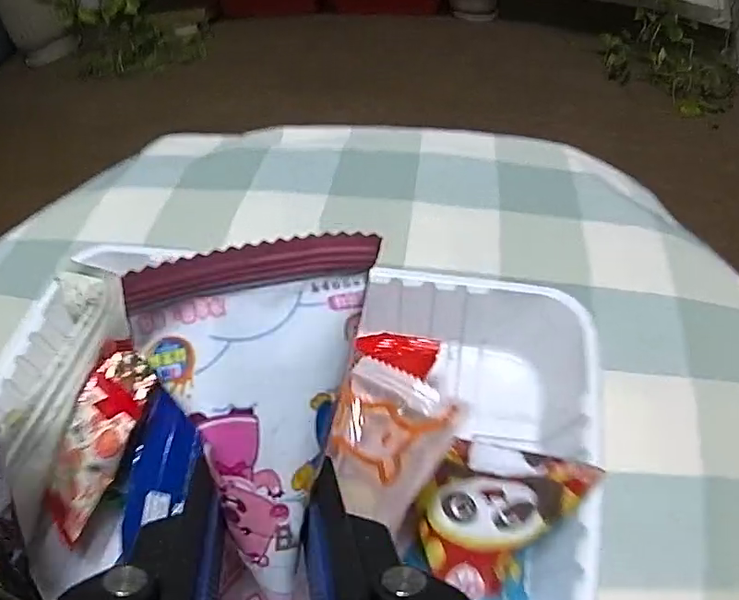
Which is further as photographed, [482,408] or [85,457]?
[482,408]

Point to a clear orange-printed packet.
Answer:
(384, 430)

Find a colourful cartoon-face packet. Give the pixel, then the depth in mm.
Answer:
[499, 513], 178 mm

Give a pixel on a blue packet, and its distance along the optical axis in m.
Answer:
[158, 467], 0.193 m

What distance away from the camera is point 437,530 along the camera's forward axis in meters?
0.176

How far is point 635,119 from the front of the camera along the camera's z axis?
50.12 inches

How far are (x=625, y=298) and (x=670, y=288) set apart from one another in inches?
1.37

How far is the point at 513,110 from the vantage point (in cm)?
128.9

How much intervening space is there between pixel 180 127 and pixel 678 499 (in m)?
1.355

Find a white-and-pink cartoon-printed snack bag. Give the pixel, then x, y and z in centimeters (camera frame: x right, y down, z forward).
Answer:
(259, 357), at (-2.0, 1.0, 10.0)

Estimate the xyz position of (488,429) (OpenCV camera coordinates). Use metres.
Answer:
(0.055, 0.057, 0.248)

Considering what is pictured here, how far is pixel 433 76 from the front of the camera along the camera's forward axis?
1398mm

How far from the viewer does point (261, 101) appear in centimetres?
135.9

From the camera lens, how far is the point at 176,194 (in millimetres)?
368

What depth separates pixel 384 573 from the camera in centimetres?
8.0

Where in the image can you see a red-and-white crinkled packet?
(98, 440)

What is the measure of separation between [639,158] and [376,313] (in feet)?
3.737

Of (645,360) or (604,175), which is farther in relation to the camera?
(604,175)

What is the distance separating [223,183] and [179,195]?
0.103ft

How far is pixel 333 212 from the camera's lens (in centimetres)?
34.5

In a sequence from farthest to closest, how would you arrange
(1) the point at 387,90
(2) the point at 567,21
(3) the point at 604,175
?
1. (2) the point at 567,21
2. (1) the point at 387,90
3. (3) the point at 604,175

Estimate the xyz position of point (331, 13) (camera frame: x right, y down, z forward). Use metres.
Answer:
(-0.089, -0.959, 1.724)
